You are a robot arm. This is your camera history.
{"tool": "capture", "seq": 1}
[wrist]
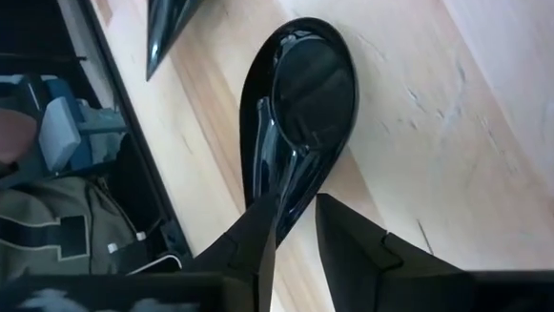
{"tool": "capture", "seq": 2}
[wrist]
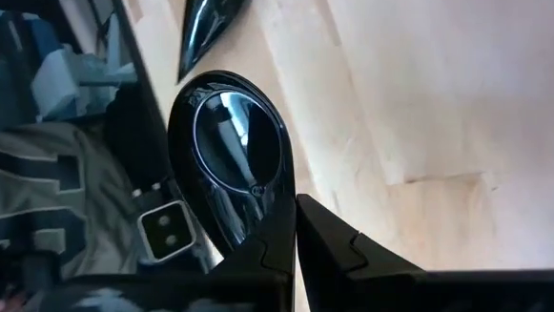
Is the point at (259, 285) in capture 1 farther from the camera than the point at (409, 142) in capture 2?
no

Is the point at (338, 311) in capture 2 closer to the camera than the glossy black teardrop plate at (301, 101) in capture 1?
yes

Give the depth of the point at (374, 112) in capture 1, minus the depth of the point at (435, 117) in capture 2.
-40 millimeters

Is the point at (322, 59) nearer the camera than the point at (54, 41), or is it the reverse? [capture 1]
the point at (322, 59)

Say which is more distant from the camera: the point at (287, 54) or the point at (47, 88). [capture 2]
the point at (47, 88)

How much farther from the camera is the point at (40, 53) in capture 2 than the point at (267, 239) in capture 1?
1171 millimeters

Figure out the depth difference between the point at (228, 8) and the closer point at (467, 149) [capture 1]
48 millimeters

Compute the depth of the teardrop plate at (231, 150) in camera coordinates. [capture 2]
128 millimeters

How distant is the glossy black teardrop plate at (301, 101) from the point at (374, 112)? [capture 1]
26 millimeters

